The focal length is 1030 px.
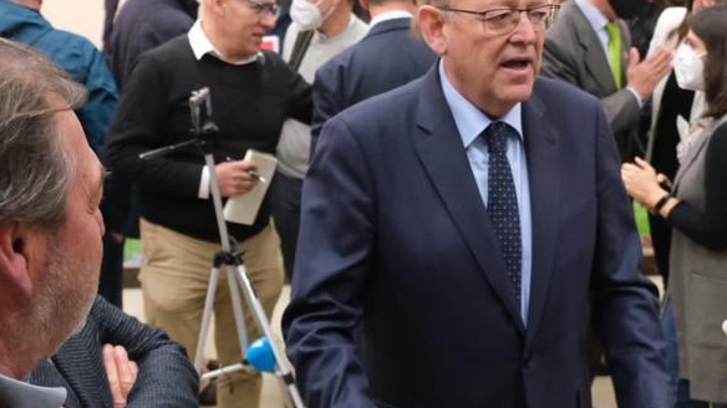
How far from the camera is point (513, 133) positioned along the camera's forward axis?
1.89 m

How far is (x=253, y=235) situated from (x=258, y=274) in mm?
159

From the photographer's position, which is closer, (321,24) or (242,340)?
(242,340)

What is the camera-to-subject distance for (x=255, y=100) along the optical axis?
3.49m

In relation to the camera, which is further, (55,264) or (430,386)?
(430,386)

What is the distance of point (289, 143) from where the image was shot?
11.9ft

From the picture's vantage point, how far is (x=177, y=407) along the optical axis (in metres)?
1.50

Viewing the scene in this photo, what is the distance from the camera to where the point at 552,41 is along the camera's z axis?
3.99 meters

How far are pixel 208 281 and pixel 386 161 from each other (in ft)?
6.19

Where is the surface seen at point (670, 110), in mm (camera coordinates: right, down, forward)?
(1072, -330, 3542)

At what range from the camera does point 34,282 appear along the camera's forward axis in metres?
1.18

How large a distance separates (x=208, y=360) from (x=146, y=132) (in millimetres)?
1603

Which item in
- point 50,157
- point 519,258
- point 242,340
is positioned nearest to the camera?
point 50,157

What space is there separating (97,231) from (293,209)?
2.74 metres

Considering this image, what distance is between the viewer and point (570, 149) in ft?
6.23

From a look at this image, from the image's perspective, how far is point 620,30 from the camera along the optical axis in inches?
169

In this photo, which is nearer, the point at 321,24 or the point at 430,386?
the point at 430,386

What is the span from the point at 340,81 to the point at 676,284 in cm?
128

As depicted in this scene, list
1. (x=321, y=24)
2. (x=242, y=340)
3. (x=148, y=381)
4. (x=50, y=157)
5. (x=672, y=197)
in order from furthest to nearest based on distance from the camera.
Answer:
(x=321, y=24) → (x=242, y=340) → (x=672, y=197) → (x=148, y=381) → (x=50, y=157)

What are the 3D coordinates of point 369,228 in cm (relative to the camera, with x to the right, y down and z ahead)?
(1, 4, 182)

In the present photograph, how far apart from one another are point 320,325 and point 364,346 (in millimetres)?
195

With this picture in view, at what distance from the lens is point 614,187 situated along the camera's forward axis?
1.94 metres

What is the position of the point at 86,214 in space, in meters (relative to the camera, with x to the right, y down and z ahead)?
(-0.32, 0.01, 1.24)
